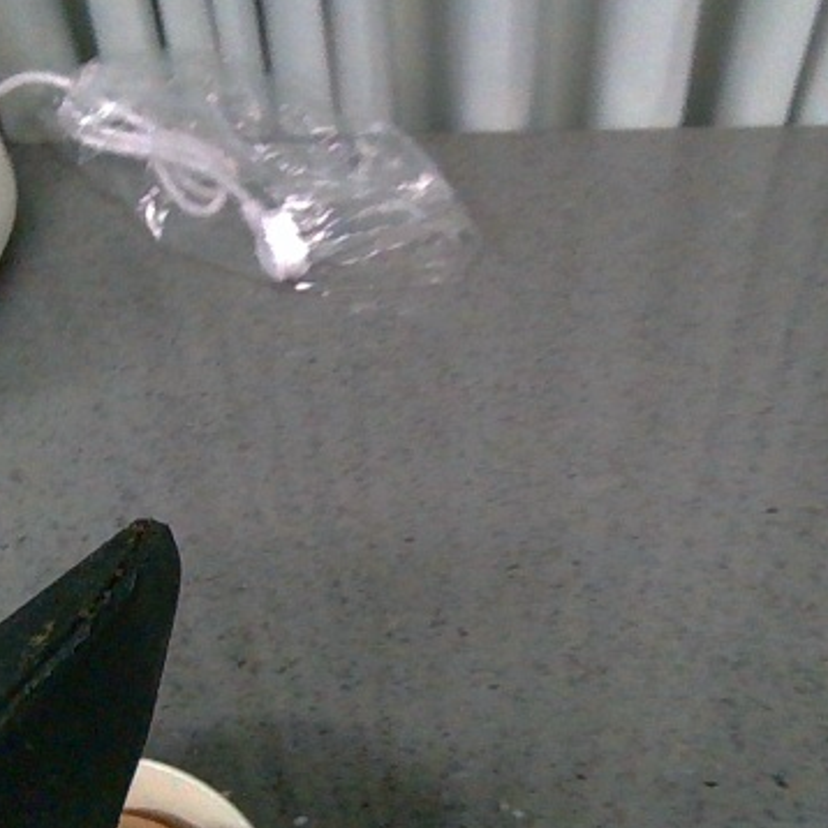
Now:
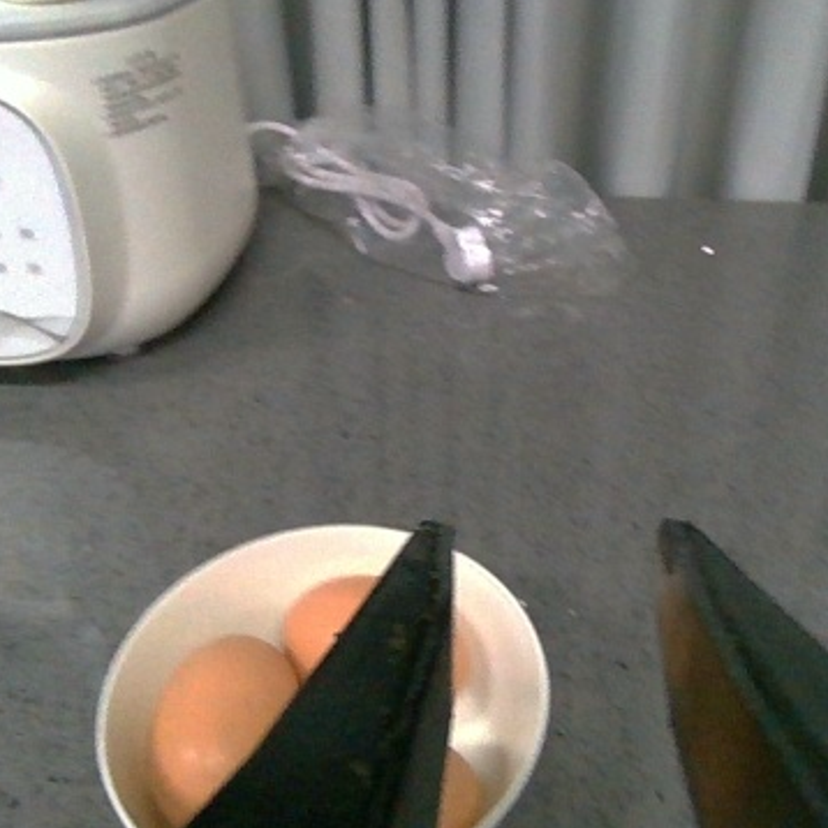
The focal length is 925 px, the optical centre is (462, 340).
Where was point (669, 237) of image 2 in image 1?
[526, 189]
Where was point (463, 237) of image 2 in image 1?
[273, 227]
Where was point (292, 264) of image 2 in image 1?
[75, 261]
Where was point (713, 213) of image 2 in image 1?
[578, 151]
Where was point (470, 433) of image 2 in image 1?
[271, 508]
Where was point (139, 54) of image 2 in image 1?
out of view
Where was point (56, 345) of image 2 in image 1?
out of view
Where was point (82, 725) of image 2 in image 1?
out of view
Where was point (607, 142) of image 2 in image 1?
[454, 68]
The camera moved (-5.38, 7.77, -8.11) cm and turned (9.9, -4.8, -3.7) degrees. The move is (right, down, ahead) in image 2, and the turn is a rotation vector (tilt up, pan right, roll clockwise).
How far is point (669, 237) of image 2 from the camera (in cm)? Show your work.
Same point in image 1: (526, 189)
Lens distortion: small
With the camera's turn undone = (526, 189) rotated by (-9.9, 4.8, 3.7) degrees = (608, 356)
Shift in y = 356 - 237 = 119 px
Pixels from centre = 356 - 340 = 16 px
Depth = (focal length · move down - pixels from centre · move ahead) / shift = (925 · 7.77 - 16 · (-8.11)) / 119 = (7187.25 - (-129.76)) / 119 = 7317.01 / 119 = 61.5 cm
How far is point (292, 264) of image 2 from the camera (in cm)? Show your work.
Same point in image 1: (75, 261)
Lens distortion: small
With the camera's turn undone = (75, 261) rotated by (-9.9, 4.8, 3.7) degrees = (164, 400)
Shift in y = 400 - 264 = 136 px
Pixels from centre = 400 - 340 = 60 px
Depth = (focal length · move down - pixels from centre · move ahead) / shift = (925 · 7.77 - 60 · (-8.11)) / 136 = (7187.25 - (-486.6)) / 136 = 7673.85 / 136 = 56.4 cm
